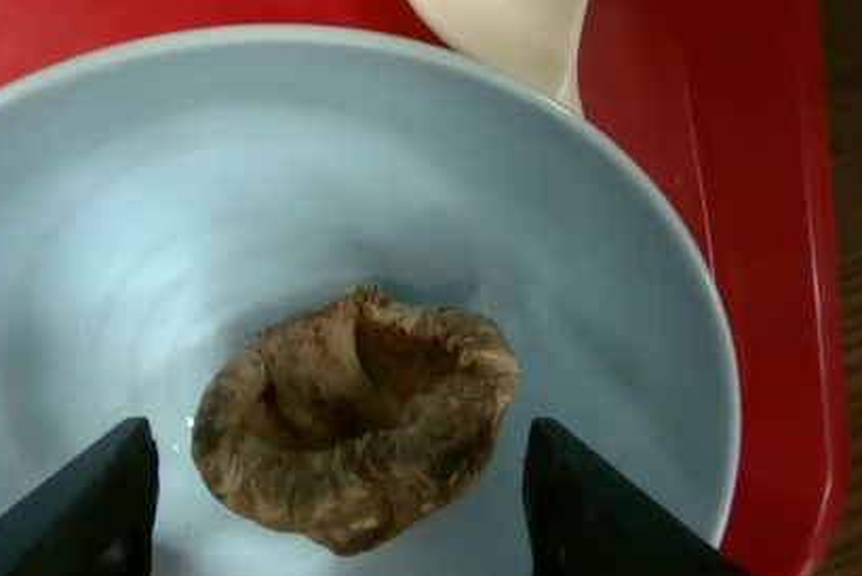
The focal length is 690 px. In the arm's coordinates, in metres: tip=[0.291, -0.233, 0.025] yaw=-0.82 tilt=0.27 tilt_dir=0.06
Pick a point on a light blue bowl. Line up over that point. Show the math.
Light blue bowl: pixel (216, 174)
Going straight down, the gripper lands at: (339, 453)
Error right in the image ≈ -0.015 m
Error up in the image ≈ 0.035 m
Image right, in the arm's axes = (cos(yaw), sin(yaw)) = (cos(-0.82), sin(-0.82)) = (0.682, -0.731)
Image up, in the arm's axes = (-sin(yaw), cos(yaw)) = (0.731, 0.682)
Move = error right × image right + error up × image up = -0.015 × (0.682, -0.731) + 0.035 × (0.731, 0.682) = (0.015, 0.035) m
Target = tip + move = (0.291, -0.233) + (0.015, 0.035) = (0.306, -0.198) m
Distance to move = √(0.015² + 0.035²) = 0.038 m
Lined up already (within 0.02 m)? 0.038 ≥ 0.02, so no
